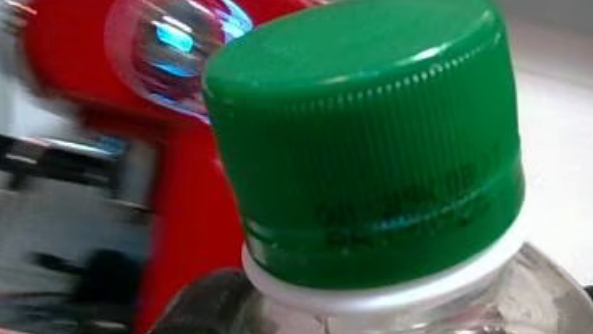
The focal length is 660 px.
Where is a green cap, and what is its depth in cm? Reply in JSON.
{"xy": [365, 114], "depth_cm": 5.8}
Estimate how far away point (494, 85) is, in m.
0.061
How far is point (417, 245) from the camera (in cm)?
6.4
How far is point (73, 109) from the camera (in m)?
0.403
